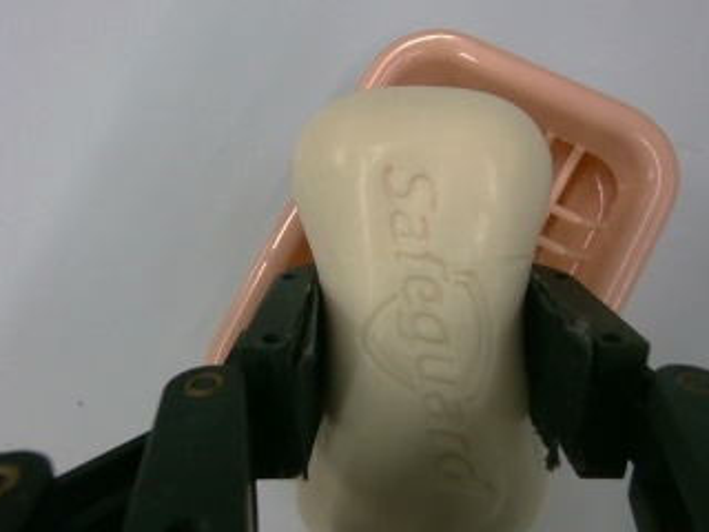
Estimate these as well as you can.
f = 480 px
Input: How far back from the surface at 302,444 is the surface at 69,280 along the optical axis in centimeters? No need to be exact. Tell me briefly.
Output: Around 11 centimeters deeper.
Input: How far back from the surface at 382,244 is the surface at 138,160 along the optical axis in centimeters? No need to be exact. Tell me briefly.
Output: Around 10 centimeters deeper.
Input: what depth is the surface at 149,338 at
In centimeters, please. No need to be exact. Answer in a sentence.
Output: It's 17 centimeters away.
Input: Using depth, how far is the surface at 138,160 from the surface at 149,338 in centimeters? No need to be exact. Answer in a sentence.
Output: I get 6 centimeters.
